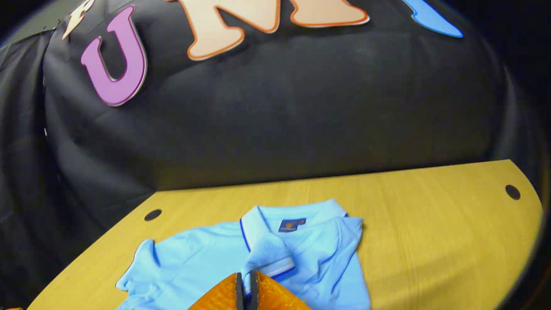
Compute the norm of the vector from pixel x=274, y=115 to pixel x=296, y=71. Answer in cm. A rough figure will do. Leave out the unit.
11
Pick the farther one: pixel x=296, y=71 or pixel x=94, y=175.
pixel x=94, y=175
Estimate the distance between the camera and pixel x=241, y=134. Answer in cm. A rough figure will do. Leave out the unit.
41
